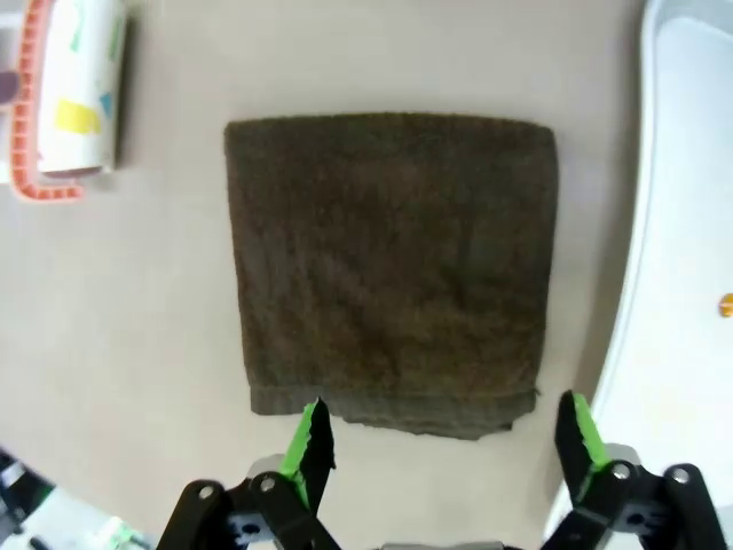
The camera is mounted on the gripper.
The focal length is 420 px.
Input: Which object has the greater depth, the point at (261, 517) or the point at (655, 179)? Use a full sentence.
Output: Between the point at (261, 517) and the point at (655, 179), the more distant from the lens is the point at (655, 179).
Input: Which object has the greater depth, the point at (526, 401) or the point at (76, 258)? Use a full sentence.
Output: Between the point at (526, 401) and the point at (76, 258), the more distant from the lens is the point at (76, 258).
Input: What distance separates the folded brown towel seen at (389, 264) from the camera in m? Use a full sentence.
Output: In camera coordinates, the folded brown towel seen at (389, 264) has a depth of 0.202 m.
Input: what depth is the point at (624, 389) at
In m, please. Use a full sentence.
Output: Seen from the camera, the point at (624, 389) lies at a depth of 0.198 m.
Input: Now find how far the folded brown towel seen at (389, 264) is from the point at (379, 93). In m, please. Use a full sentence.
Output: The point at (379, 93) and the folded brown towel seen at (389, 264) are 0.084 m apart.
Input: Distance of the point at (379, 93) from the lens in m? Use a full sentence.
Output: The camera depth at the point at (379, 93) is 0.187 m.
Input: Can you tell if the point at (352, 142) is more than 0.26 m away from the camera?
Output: no
